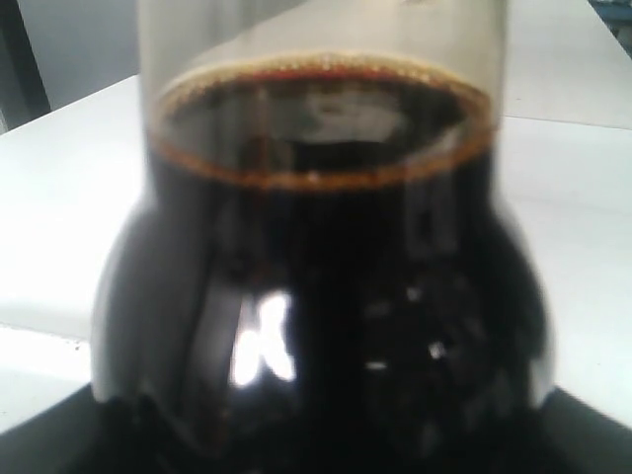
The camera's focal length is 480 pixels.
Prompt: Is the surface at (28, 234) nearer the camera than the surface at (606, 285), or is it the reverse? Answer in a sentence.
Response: In the depth comparison of the surface at (28, 234) and the surface at (606, 285), the closer one is the surface at (606, 285).

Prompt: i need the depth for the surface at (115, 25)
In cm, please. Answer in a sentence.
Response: Judging by eye, the surface at (115, 25) is 106.8 centimeters from the camera.

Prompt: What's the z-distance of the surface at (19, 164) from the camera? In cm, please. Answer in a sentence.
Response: The camera sees the surface at (19, 164) at a depth of 46.6 centimeters.

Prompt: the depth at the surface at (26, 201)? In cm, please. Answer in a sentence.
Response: Seen from the camera, the surface at (26, 201) lies at a depth of 40.9 centimeters.

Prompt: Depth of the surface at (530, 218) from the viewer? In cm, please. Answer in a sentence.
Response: Measured from the camera, the surface at (530, 218) is 36.9 centimeters away.

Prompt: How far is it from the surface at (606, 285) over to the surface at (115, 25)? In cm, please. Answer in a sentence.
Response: The segment joining the surface at (606, 285) and the surface at (115, 25) has a length of 108.4 centimeters.

